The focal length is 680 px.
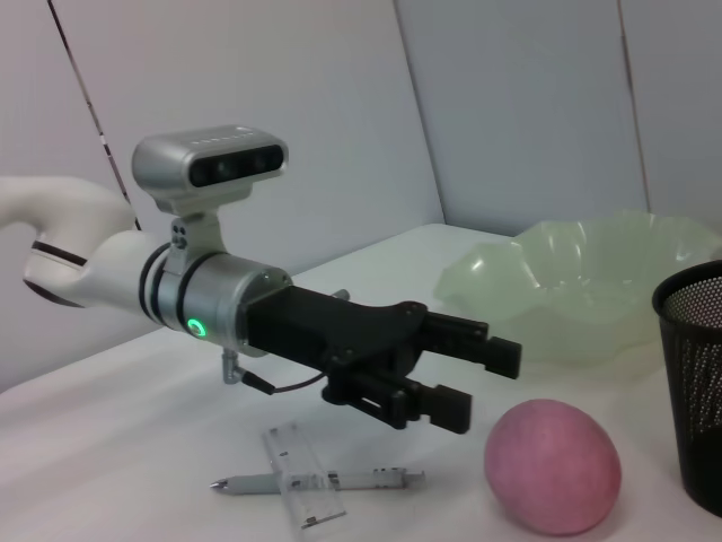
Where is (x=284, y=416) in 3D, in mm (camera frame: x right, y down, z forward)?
(-67, 114, 544)

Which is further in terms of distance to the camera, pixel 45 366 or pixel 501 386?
pixel 45 366

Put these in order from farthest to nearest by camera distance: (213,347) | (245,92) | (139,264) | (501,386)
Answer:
(245,92) > (213,347) > (501,386) > (139,264)

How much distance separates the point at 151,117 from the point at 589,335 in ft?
1.887

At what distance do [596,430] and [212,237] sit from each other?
242 mm

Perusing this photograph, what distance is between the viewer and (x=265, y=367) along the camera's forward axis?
2.126ft

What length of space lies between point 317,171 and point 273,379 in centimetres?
37.3

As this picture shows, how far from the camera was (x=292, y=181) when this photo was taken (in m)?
0.896

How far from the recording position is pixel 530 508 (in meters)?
0.334

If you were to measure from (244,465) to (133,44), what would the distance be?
0.527 m

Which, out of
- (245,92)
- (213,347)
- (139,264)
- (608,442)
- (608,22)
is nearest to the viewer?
(608,442)

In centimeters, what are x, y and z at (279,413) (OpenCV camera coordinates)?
(-7.2, 11.3, 55.0)

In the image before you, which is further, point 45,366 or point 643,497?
point 45,366

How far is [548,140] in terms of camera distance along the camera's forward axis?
72.4cm

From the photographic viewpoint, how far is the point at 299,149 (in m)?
0.890

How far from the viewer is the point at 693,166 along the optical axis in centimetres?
57.1

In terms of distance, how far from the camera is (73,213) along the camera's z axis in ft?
1.566

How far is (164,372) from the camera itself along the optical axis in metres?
0.705

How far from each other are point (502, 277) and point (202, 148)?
0.344 meters

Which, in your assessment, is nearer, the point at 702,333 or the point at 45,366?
the point at 702,333

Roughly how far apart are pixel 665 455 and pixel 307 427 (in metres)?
0.251

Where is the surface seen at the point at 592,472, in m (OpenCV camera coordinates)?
(0.106, 0.094, 0.325)

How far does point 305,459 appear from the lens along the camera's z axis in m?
0.476
